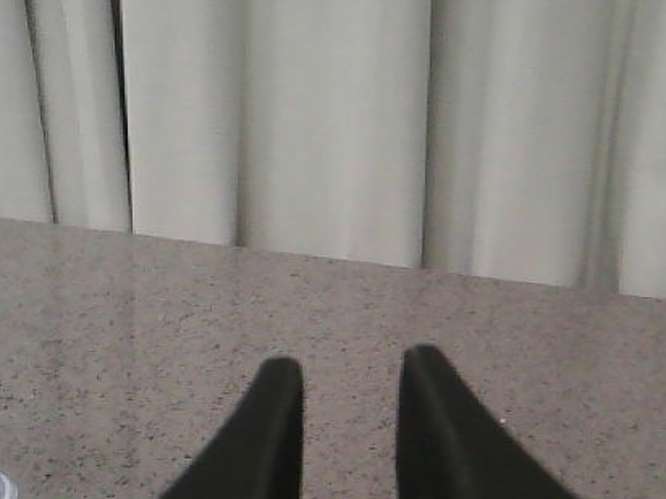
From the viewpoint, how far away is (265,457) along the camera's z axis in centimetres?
8.6

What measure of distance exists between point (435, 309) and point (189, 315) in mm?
190

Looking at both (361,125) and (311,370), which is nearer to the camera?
(311,370)

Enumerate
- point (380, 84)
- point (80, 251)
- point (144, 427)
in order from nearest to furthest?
1. point (144, 427)
2. point (380, 84)
3. point (80, 251)

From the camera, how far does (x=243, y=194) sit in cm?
71.7

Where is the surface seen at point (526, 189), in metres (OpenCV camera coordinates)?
(0.161, -0.050, 0.655)

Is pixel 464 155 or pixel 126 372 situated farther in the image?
pixel 464 155

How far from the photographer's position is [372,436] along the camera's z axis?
0.482 m

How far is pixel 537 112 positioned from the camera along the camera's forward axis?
2.059 feet

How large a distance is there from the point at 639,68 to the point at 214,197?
1.218ft

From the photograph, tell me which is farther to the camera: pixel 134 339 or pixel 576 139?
pixel 576 139

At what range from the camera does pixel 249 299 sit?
626 mm

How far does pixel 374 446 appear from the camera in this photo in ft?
1.555

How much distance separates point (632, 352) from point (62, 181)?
0.508m

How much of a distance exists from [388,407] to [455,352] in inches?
3.33

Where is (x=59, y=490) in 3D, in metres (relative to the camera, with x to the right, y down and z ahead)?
(-0.143, 0.125, 0.430)

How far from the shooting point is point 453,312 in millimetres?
625

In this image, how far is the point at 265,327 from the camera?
59.0cm

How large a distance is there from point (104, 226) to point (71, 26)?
0.181 metres

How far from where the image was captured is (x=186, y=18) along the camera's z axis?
636 millimetres

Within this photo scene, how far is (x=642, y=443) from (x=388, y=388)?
159 mm

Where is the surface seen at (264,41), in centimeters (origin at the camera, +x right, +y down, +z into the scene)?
(-5.9, -17.7, 66.5)

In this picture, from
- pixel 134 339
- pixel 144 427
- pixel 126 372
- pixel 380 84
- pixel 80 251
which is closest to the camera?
pixel 144 427
